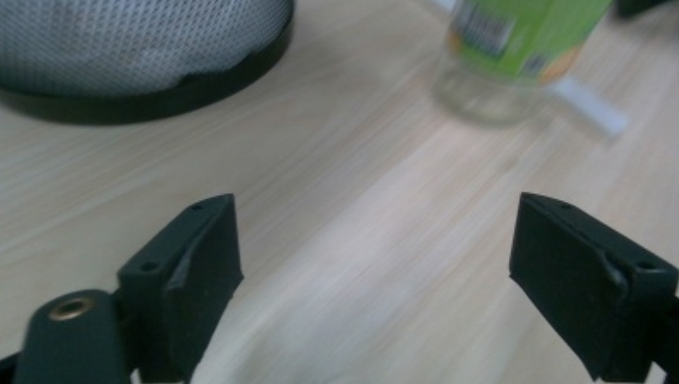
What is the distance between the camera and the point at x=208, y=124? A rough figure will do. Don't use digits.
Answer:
Nineteen centimetres.
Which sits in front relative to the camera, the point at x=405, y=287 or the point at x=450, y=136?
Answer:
The point at x=405, y=287.
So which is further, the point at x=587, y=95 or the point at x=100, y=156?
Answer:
The point at x=587, y=95.
